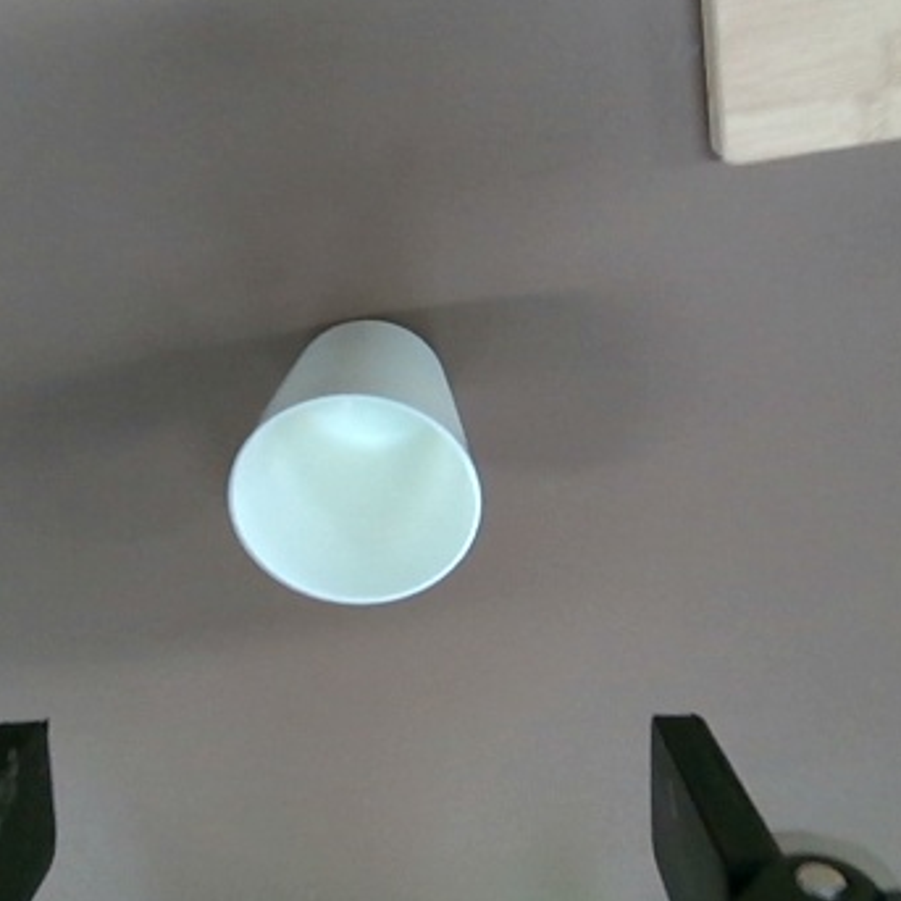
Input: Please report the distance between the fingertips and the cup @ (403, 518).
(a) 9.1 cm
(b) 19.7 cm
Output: b
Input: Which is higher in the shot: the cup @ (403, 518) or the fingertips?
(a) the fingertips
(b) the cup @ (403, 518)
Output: b
